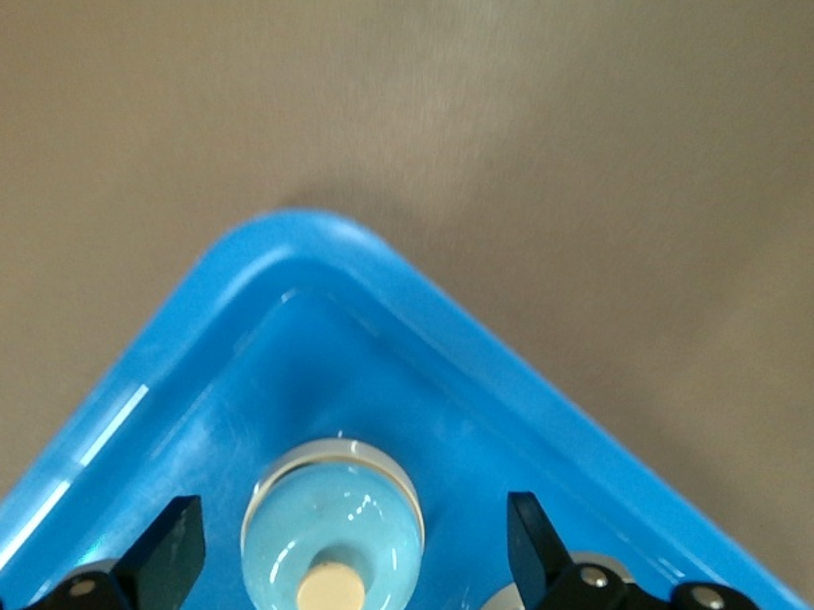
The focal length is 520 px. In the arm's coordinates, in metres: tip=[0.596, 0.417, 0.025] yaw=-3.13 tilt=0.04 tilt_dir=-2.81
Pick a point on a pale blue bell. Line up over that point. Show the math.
Pale blue bell: at (335, 535)
Going straight down, the gripper lands at: (354, 503)
Gap right in the picture ≈ -0.005 m
Gap up in the picture ≈ -0.007 m
Picture right, in the arm's axes = (cos(yaw), sin(yaw)) = (cos(-3.13), sin(-3.13)) = (-1.000, -0.012)
Picture up, in the arm's axes = (-sin(yaw), cos(yaw)) = (0.012, -1.000)
Move = gap right · picture right + gap up · picture up = -0.005 · (-1.000, -0.012) + (-0.007) · (0.012, -1.000) = (0.005, 0.007) m
Goal = tip + move = (0.596, 0.417) + (0.005, 0.007) = (0.601, 0.424) m
Distance to move = √(0.005² + 0.007²) = 0.009 m
Lined up before the move (within 0.02 m)? 0.009 < 0.02, so yes
